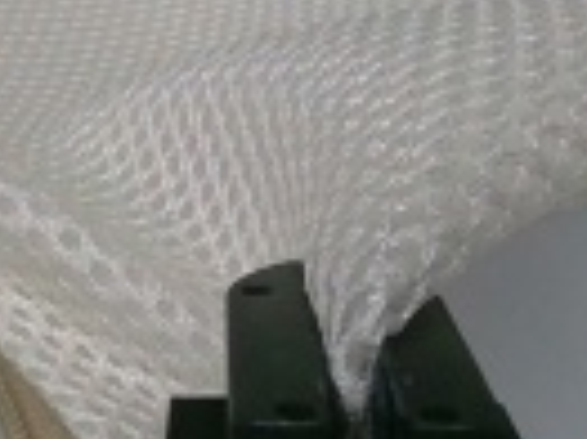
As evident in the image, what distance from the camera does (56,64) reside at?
0.192 metres

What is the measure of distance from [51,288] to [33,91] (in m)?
0.072

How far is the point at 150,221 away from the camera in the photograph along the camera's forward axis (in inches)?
5.68

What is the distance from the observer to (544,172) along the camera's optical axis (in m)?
0.112

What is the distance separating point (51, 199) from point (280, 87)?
40 millimetres

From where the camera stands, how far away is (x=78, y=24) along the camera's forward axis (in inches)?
7.93

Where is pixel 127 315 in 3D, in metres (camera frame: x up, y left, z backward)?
(-0.012, 0.020, -0.118)

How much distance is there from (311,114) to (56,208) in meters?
0.039

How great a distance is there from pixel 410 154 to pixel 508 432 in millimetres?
48

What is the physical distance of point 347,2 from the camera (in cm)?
20.5

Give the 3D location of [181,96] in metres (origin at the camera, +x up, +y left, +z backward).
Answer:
(0.020, 0.019, -0.166)

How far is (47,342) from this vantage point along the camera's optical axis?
0.391 feet

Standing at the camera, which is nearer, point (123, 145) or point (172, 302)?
point (172, 302)

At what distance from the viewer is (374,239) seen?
0.339 ft

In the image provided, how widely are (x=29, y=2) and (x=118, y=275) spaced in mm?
105

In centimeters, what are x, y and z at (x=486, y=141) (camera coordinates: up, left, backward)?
(0.9, -2.2, -11.3)

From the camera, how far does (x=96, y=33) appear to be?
0.654 ft

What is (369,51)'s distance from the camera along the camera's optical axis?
0.150 metres
